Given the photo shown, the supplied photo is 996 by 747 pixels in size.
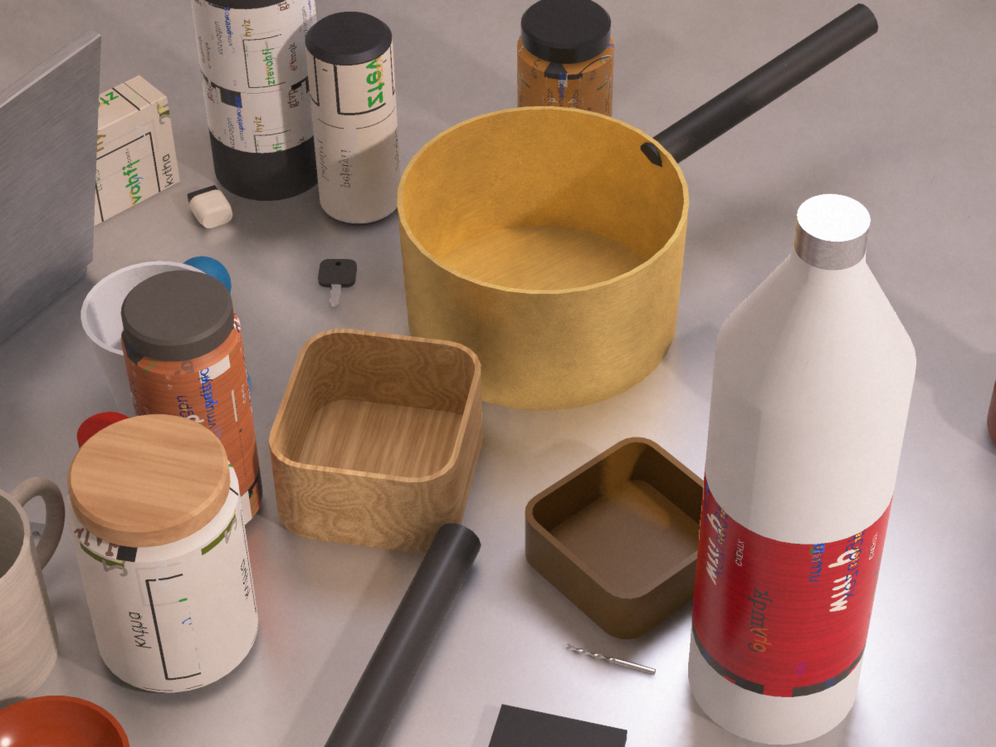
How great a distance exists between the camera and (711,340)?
4.127 feet

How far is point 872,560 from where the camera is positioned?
972 millimetres

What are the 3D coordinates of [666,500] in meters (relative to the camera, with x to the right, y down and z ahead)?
(0.094, 0.071, 1.162)

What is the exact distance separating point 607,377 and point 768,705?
254mm

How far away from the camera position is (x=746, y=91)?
4.132 ft

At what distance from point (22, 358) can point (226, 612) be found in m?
0.286

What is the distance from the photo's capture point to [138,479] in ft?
3.303

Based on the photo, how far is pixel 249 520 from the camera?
1.159 meters

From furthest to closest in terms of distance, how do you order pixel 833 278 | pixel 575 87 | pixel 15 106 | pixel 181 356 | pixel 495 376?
pixel 575 87, pixel 495 376, pixel 15 106, pixel 181 356, pixel 833 278

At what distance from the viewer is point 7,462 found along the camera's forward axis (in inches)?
46.96

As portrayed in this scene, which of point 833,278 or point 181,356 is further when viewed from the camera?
point 181,356

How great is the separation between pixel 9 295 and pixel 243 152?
18.5 cm

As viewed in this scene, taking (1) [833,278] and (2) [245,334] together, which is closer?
(1) [833,278]

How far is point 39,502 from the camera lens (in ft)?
3.841

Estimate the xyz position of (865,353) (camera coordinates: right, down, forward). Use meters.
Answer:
(0.155, -0.009, 0.879)

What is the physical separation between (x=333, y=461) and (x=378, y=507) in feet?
0.250

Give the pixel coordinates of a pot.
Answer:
(569, 231)

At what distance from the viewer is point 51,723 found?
1.049 m
